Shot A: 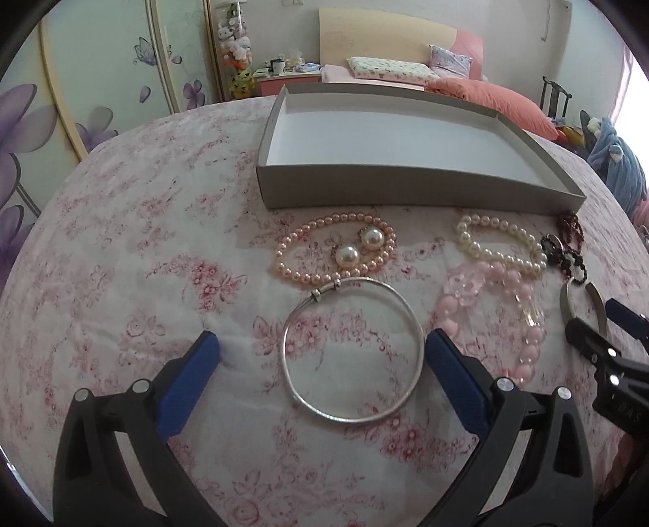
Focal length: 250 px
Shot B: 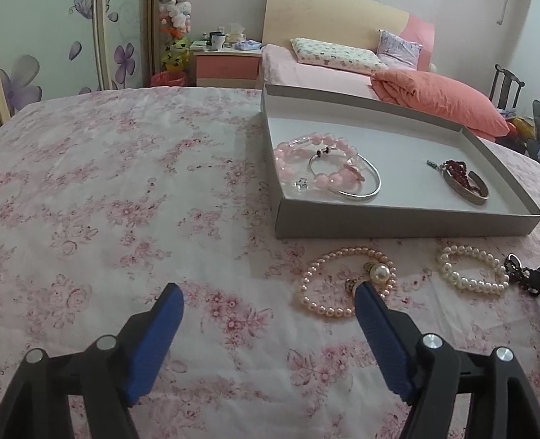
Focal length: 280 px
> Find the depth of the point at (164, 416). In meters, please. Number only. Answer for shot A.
0.06
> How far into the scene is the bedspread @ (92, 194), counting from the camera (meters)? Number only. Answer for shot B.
0.20
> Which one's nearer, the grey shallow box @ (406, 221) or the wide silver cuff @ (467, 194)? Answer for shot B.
grey shallow box
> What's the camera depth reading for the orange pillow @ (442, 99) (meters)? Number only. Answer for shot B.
1.03
